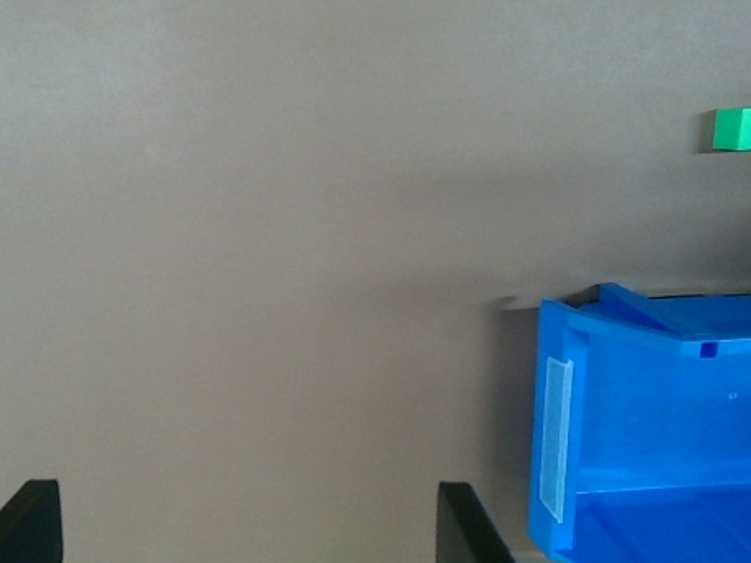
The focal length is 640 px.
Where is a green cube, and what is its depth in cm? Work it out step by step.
Location: (750, 126)
Edges: (748, 107), (750, 150)
Span in pixels = sqrt((750 - 748)^2 + (150 - 107)^2) = 43 px
Real span: about 3.6 cm
Distance = focal length * real span / span in pixels = 640 * 3.6 / 43 = 53.6 cm
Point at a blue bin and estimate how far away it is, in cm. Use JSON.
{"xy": [672, 451], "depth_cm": 63.9}
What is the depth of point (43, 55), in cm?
54.4
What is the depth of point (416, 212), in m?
0.579
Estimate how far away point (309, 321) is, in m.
0.603
